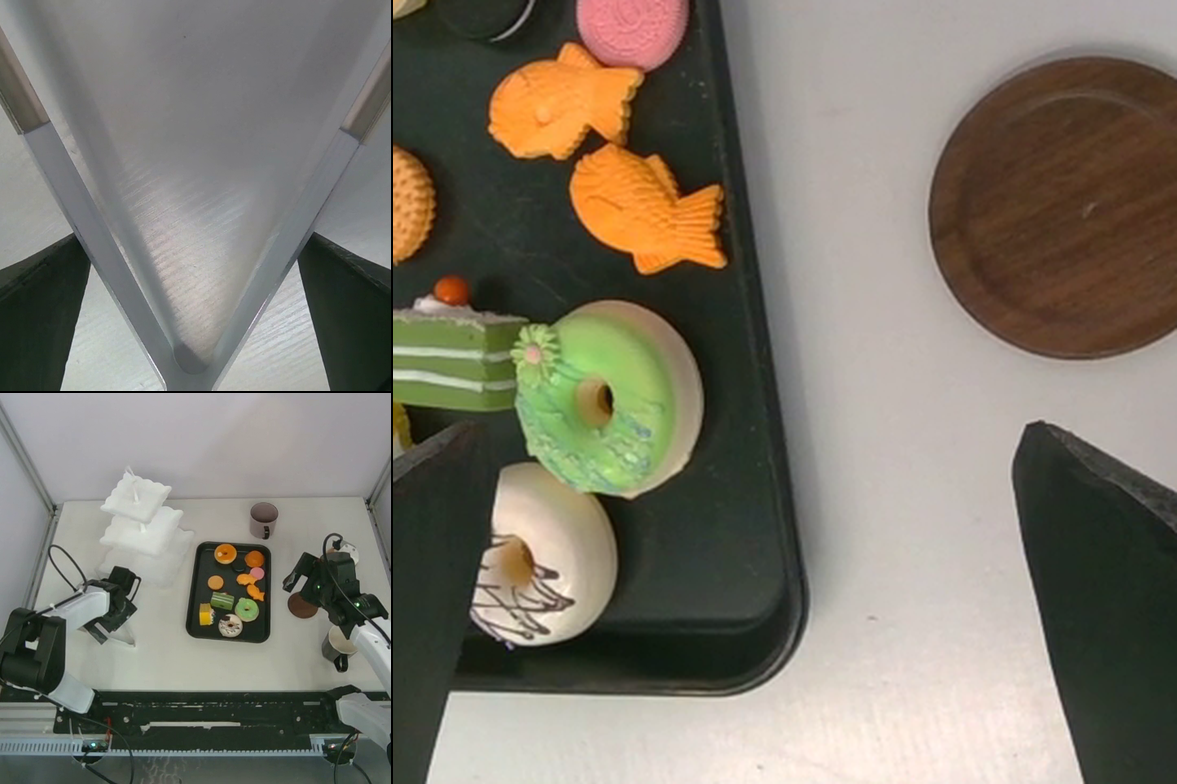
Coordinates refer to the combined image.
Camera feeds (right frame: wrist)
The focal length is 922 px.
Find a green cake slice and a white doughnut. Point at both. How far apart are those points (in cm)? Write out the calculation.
Green cake slice: at (443, 356), depth ≈ 34.3 cm
White doughnut: at (546, 555), depth ≈ 32.5 cm
Difference across the image ≈ 8.2 cm
Depth difference = 34.3 - 32.5 = 1.8 cm
Straight-line distance = sqrt(difference across the image^2 + depth difference^2) = sqrt(8.2^2 + 1.8^2) = 8.4 cm
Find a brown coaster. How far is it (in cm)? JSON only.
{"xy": [1086, 207], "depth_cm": 27.1}
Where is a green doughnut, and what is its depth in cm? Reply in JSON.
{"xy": [607, 397], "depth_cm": 32.7}
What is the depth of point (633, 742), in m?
0.354
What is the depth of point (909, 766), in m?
0.310
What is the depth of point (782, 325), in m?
0.319
